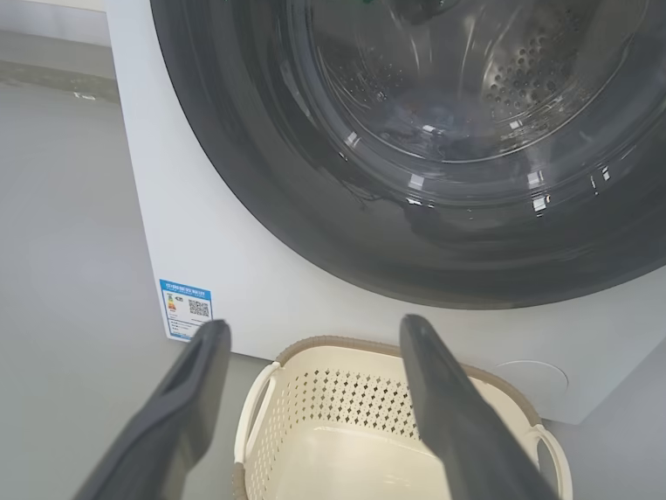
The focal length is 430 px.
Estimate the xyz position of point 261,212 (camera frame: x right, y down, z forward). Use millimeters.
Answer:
(-62, -32, 374)

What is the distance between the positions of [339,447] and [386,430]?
2.40 inches

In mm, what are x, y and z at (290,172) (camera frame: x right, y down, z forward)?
(-34, -63, 351)

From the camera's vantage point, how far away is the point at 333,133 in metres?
0.364

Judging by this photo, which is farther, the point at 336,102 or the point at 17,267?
the point at 17,267

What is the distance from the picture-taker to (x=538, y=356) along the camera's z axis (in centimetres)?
47.5

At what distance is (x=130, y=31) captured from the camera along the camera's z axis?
32.9 centimetres

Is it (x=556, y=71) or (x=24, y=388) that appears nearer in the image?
(x=556, y=71)

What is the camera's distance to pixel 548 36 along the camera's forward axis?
0.304 m

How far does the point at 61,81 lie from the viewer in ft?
3.437

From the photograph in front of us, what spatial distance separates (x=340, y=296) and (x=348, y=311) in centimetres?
2.4

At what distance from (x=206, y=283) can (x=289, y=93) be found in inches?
9.79

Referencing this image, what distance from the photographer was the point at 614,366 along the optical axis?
1.527ft

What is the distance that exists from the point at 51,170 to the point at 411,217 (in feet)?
2.626

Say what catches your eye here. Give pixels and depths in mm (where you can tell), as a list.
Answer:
- bulging glass porthole (458, 53)
- perforated steel drum (537, 79)
- blue label (187, 307): 519 mm
- washing machine (170, 211): 431 mm

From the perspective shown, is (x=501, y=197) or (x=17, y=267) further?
(x=17, y=267)

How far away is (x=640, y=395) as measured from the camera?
2.030 ft

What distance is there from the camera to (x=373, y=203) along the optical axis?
365 mm
